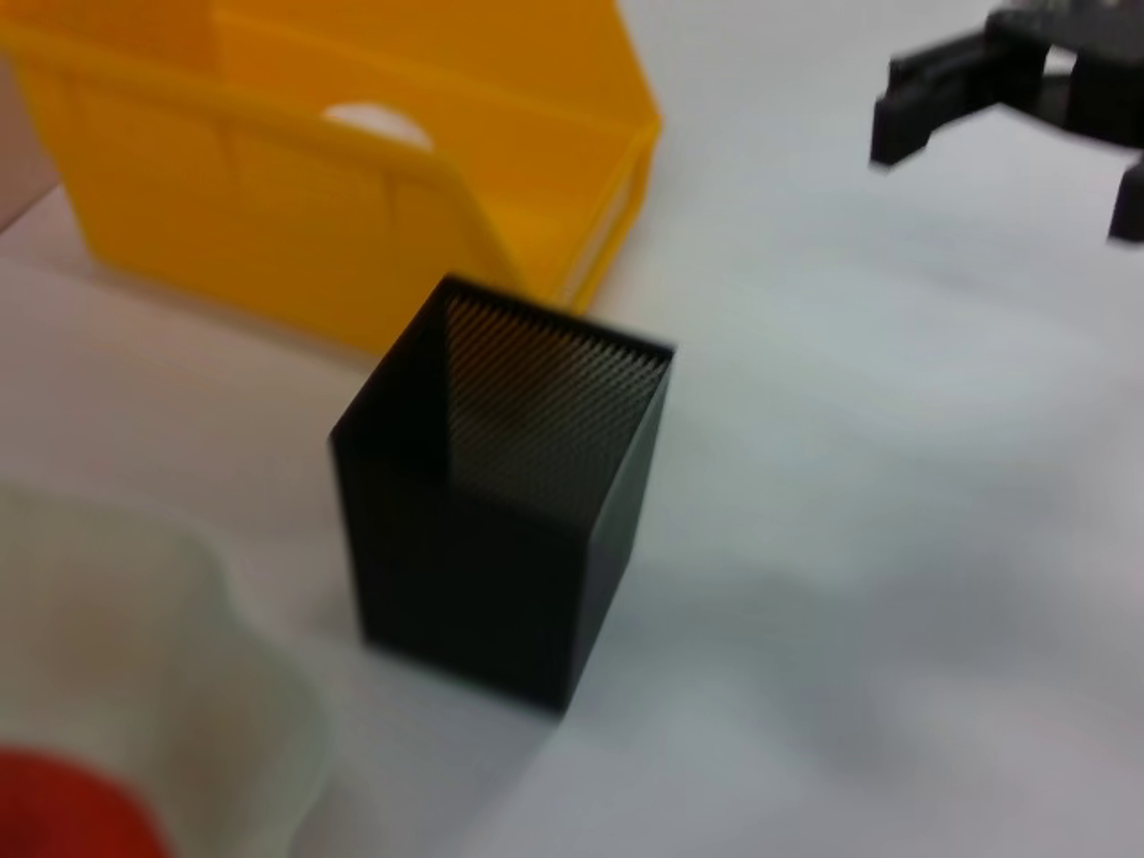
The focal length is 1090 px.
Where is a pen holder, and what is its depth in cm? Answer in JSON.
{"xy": [501, 519], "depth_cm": 27.4}
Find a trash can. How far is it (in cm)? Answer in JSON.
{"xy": [358, 195], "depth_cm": 36.2}
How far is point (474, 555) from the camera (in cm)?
29.0
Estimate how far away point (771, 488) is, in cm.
41.9
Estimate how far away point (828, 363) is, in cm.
46.9
